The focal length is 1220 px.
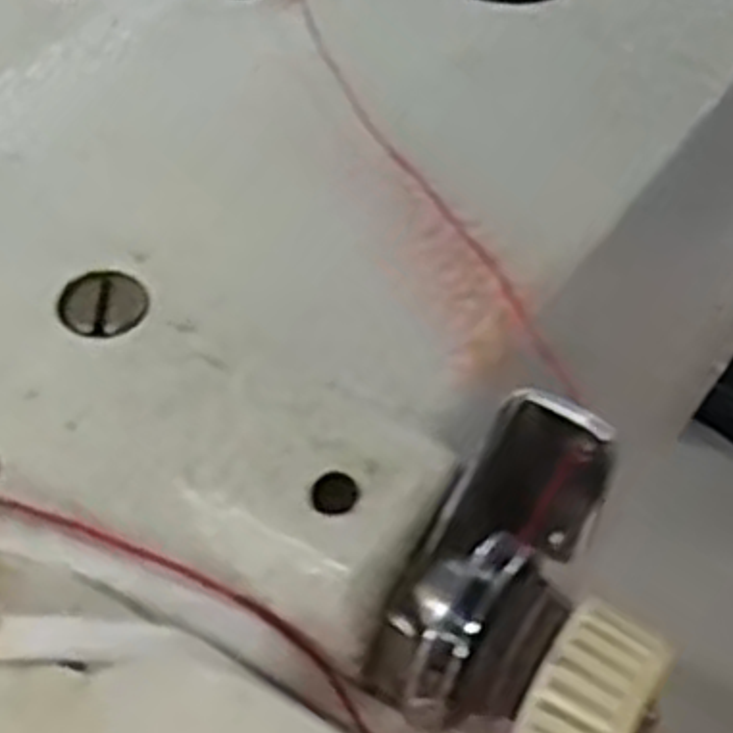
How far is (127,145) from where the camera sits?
0.404ft

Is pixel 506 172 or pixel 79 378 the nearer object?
pixel 79 378

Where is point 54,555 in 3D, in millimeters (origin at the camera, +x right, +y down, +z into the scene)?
(-23, 14, 95)

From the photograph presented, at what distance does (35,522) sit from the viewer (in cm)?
9.6

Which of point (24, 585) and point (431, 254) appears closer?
point (24, 585)

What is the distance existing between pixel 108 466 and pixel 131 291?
0.058ft

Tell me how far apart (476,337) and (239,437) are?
25 millimetres

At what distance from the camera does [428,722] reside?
96mm

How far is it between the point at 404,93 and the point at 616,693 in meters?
0.06

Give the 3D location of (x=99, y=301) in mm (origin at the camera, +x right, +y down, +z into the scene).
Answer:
(-23, -6, 110)

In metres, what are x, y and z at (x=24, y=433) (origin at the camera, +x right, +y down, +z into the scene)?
(-0.027, 0.005, 0.102)

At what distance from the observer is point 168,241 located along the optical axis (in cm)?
11.4

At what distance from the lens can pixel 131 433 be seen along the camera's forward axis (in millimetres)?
102

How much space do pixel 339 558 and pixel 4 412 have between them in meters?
0.03

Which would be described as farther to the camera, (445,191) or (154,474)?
(445,191)

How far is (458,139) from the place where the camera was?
0.413 feet

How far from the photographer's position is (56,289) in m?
0.11

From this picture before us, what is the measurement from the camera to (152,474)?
10.1 centimetres

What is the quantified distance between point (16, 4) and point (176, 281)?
5.3 cm

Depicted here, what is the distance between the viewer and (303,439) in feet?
0.34
